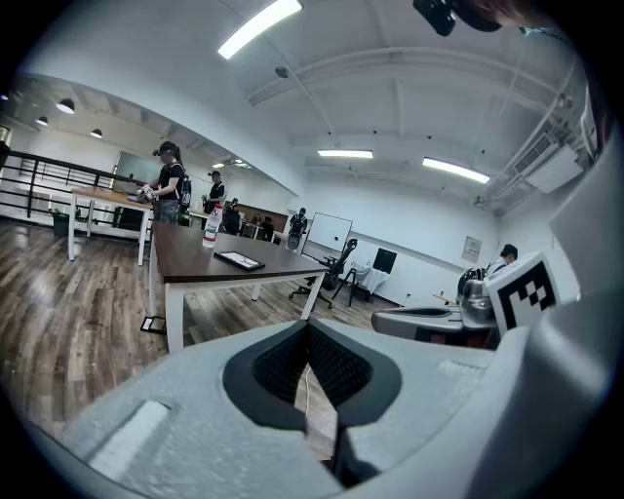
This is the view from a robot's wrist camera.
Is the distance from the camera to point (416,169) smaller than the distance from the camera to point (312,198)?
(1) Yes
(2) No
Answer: 1
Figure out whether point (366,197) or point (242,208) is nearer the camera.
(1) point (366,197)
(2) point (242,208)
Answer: 1
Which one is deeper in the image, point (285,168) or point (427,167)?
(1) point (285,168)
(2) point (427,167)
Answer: 1
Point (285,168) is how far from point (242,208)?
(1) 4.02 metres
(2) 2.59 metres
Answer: 2
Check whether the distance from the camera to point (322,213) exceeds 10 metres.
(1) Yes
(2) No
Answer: 2
